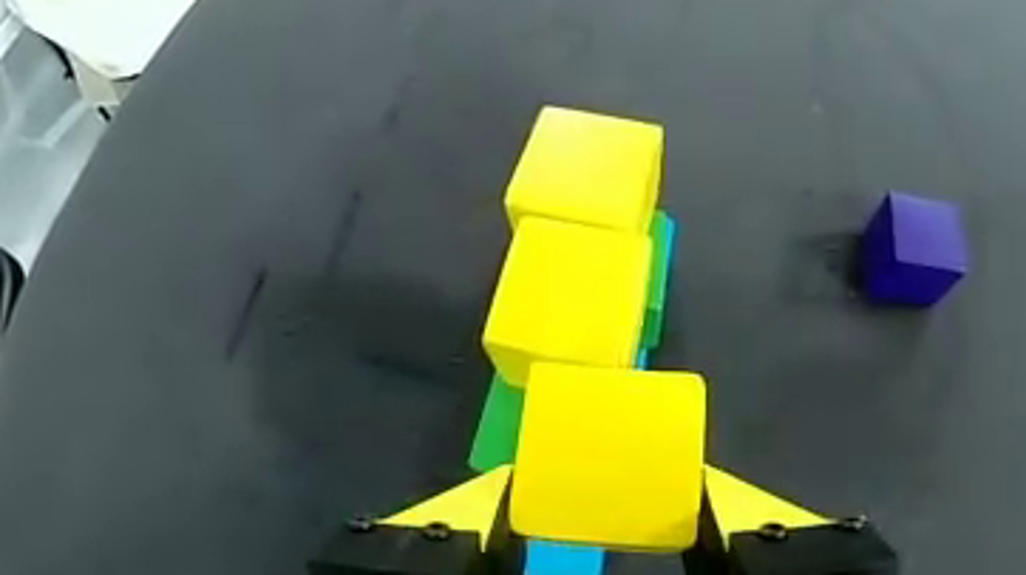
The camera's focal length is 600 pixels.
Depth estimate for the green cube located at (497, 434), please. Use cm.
It's about 13.6 centimeters away.

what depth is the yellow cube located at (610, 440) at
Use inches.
3.8 inches.

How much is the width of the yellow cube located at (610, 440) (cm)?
3.1 centimeters or so.

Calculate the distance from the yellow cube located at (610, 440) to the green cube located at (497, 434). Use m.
My estimate is 0.050 meters.

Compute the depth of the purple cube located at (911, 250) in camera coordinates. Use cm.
The depth is 19.2 centimeters.

